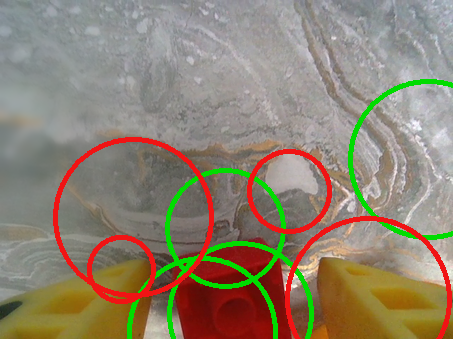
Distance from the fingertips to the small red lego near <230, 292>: eleven millimetres.
